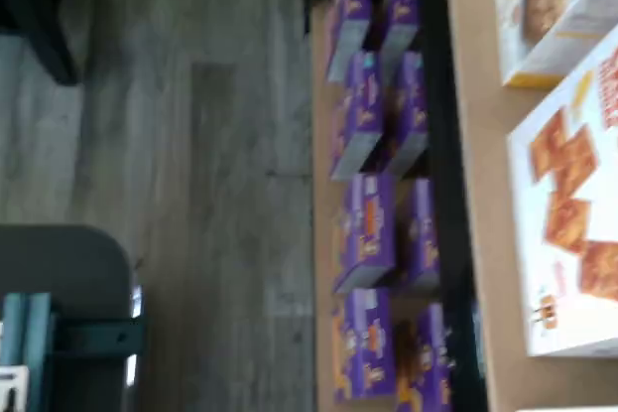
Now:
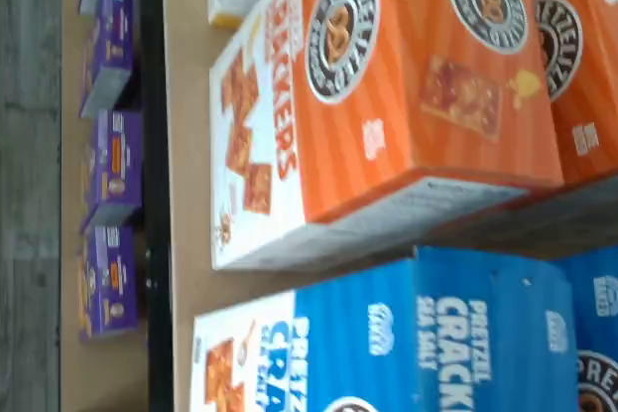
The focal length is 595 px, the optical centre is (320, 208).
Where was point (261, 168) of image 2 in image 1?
[608, 247]
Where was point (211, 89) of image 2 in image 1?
[512, 156]
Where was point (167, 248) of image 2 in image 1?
[469, 328]
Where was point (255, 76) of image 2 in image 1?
[589, 142]
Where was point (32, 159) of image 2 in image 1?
[288, 222]
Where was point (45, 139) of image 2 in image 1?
[299, 203]
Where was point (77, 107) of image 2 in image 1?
[327, 173]
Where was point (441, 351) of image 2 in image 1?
out of view
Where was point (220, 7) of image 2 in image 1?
[521, 67]
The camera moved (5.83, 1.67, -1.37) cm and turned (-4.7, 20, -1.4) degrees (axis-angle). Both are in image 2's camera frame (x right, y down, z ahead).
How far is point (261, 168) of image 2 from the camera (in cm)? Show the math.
Same point in image 1: (608, 247)
Lens distortion: small
Corrected for the turn = (608, 247) rotated by (4.7, -20, 1.4) degrees = (380, 200)
Parallax in x = 380 - 261 = 119 px
Pixels from centre = 380 - 320 = 60 px
Depth = (focal length * move right - pixels from centre * move ahead) / parallax = (595 * 5.83 - 60 * (-1.37)) / 119 = (3468.85 - (-82.2)) / 119 = 3551.05 / 119 = 29.8 cm
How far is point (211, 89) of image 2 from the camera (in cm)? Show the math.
Same point in image 1: (512, 156)
Lens distortion: small
Corrected for the turn = (512, 156) rotated by (4.7, -20, 1.4) degrees = (300, 112)
Parallax in x = 300 - 211 = 89 px
Pixels from centre = 300 - 320 = -20 px
Depth = (focal length * move right - pixels from centre * move ahead) / parallax = (595 * 5.83 - (-20) * (-1.37)) / 89 = (3468.85 - 27.4) / 89 = 3441.45 / 89 = 38.7 cm
